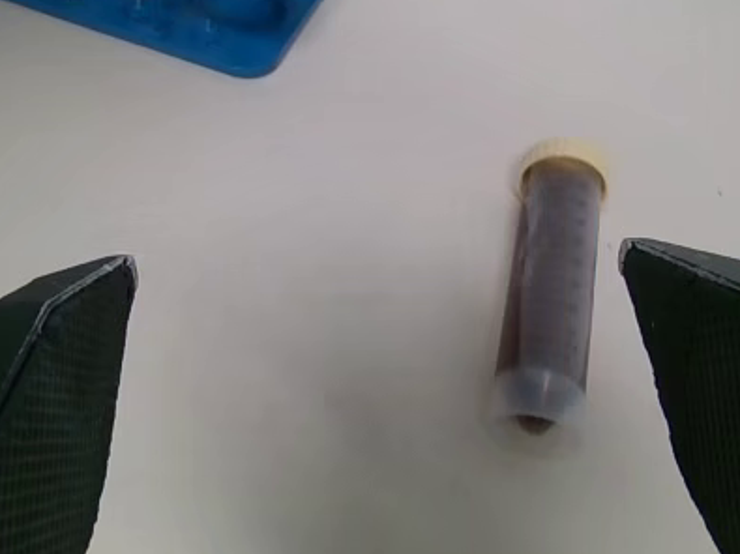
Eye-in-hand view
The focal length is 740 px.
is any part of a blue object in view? Yes, part of a blue object shows at the top left.
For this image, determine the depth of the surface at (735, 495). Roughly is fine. The camera is 0.08 metres from the surface at (735, 495).
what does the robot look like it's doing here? It looks like the gripper is open and lining up to pick something up off the white surface.
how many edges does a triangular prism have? A triangular prism has nine edges.
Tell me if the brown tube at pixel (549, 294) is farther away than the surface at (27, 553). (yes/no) Yes
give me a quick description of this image A capped plastic tube with dark brown contents sits on a white surface between two dark gripper fingers, with part of a blue object at the top left.
